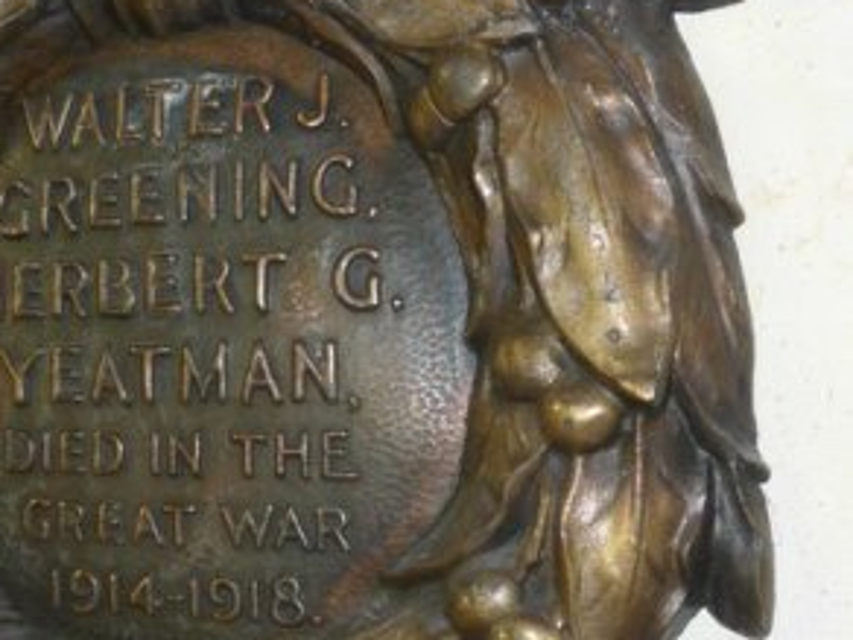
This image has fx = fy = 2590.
<question>Let's figure out how wide the bronze leaf seen at (591, 208) is.
(A) 1.4 inches (B) 2.3 inches (C) 3.6 inches (D) 5.8 inches</question>
<answer>(B) 2.3 inches</answer>
<question>Can u tell how long the bronze leaf seen at (591, 208) is
(A) 7.7 inches (B) 16.1 inches (C) 11.2 inches (D) 5.4 inches</question>
<answer>(D) 5.4 inches</answer>
<question>How far back from the lens is the laurel wreath?
(A) 36.9 inches (B) 17.6 inches (C) 77.4 inches</question>
<answer>(A) 36.9 inches</answer>
<question>From the camera, how far is the bronze leaf seen at (591, 208)?
(A) 21.0 inches (B) 36.5 inches</question>
<answer>(B) 36.5 inches</answer>
